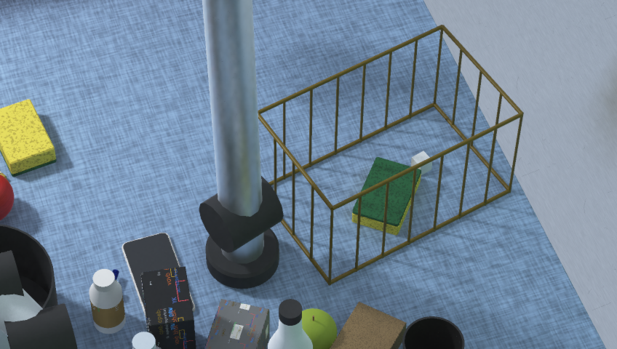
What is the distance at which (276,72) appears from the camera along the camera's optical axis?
2.856 metres

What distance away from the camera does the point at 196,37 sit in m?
2.900

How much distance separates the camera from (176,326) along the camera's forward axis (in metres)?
2.384

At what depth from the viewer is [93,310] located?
8.257 ft

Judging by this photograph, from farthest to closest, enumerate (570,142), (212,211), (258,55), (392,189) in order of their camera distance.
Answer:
(570,142) → (258,55) → (392,189) → (212,211)

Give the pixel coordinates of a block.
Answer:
(419, 158)

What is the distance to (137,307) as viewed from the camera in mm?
2578

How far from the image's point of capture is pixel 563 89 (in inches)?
148.30

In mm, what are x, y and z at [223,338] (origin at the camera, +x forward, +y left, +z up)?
(2461, 117, -225)

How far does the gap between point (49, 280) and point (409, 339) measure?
51.5cm

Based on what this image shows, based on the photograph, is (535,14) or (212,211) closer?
(212,211)

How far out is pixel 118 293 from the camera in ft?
8.188

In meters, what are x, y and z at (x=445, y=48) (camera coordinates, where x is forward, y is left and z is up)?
(2.891, -0.220, 0.203)

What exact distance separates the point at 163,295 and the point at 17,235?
260mm

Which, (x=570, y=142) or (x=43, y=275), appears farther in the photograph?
(x=570, y=142)

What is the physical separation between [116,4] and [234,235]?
617mm

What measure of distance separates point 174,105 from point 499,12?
1.279m

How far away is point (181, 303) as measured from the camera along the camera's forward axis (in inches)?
94.22
